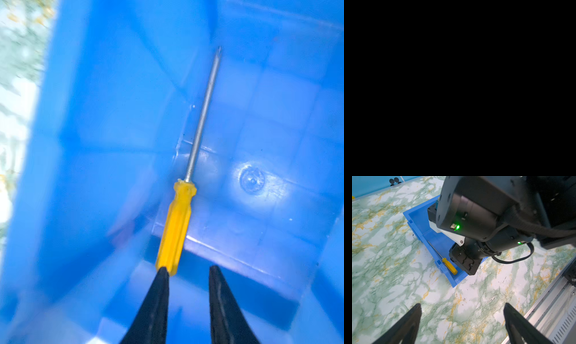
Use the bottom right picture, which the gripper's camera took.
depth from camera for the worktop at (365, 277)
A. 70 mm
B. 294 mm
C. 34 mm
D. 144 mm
B
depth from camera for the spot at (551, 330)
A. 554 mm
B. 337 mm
B
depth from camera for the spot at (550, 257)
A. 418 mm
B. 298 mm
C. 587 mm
A
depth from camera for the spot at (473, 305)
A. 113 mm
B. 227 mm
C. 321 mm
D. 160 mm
C
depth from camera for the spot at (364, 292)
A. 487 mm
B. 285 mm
B
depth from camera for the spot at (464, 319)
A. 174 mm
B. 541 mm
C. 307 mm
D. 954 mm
C
